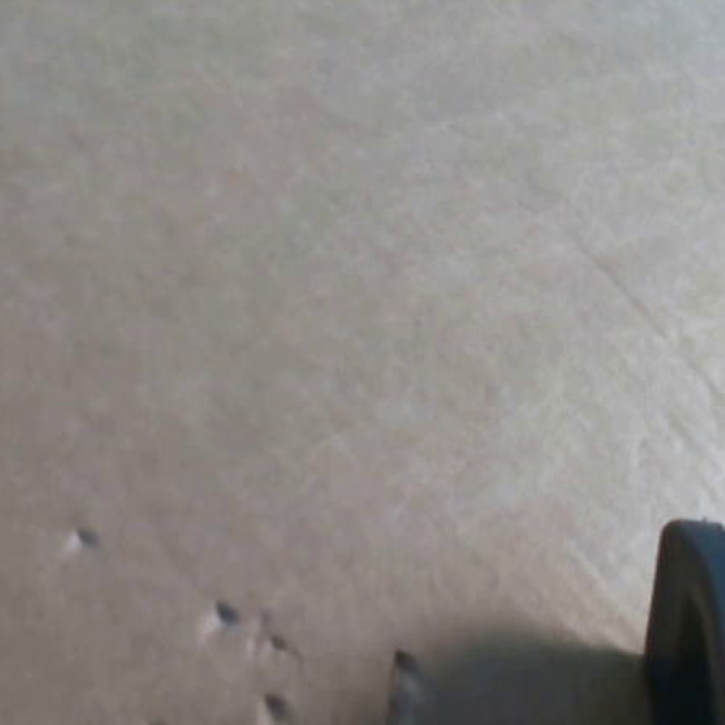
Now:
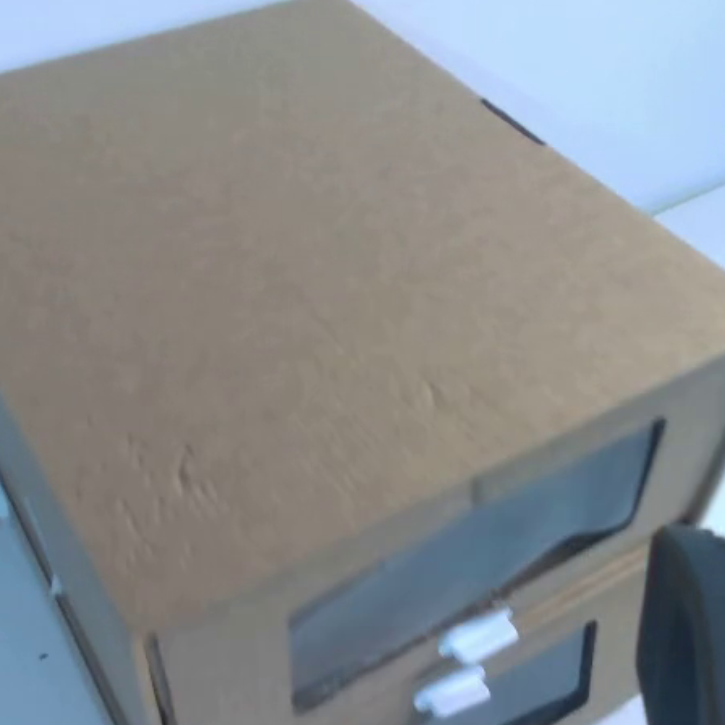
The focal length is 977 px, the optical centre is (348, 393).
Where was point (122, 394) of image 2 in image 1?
[165, 437]
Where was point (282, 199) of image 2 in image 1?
out of view
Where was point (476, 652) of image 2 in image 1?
out of view
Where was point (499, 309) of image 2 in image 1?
out of view
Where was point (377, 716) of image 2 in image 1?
out of view
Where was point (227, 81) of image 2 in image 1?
out of view
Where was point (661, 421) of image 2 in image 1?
out of view
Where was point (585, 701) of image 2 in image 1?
out of view
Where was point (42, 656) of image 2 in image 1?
out of view
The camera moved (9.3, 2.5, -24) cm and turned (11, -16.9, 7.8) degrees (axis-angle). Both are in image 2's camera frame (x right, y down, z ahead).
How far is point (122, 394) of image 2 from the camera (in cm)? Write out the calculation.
In image 1: (165, 437)
Lens distortion: small
With the camera's turn undone = (165, 437) rotated by (-11, 16.9, -7.8) degrees = (476, 634)
Parallax in x = 476 - 122 = 354 px
Pixels from centre = 476 - 348 = 128 px
Depth = (focal length * move right - pixels from centre * move ahead) / parallax = (977 * 9.3 - 128 * (-24)) / 354 = (9086.1 - (-3072)) / 354 = 12158.1 / 354 = 34.3 cm
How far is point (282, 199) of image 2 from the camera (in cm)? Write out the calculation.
In image 1: out of view, so can't triangulate
Depth: about 43.0 cm
